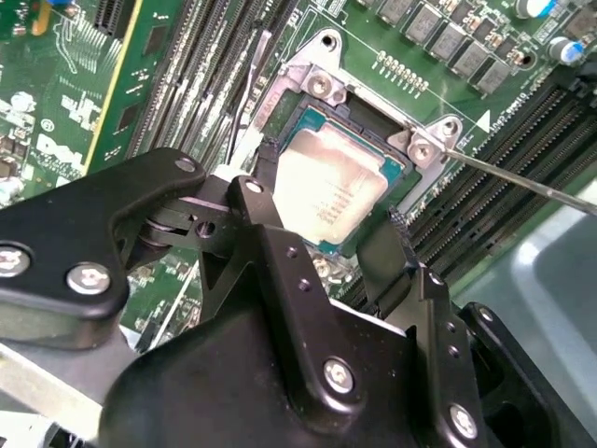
What's the camera depth reading for the flat silver-grey cpu at (x=326, y=191) in m? Number only. 0.151
Need depth of the surface at (x=178, y=129) from the camera. I need it in m. Number only. 0.147
what depth is the surface at (x=343, y=31) at
I need it in m. Number only. 0.126
Is the surface at (x=273, y=217) nearer the camera than the surface at (x=62, y=239) is? No.
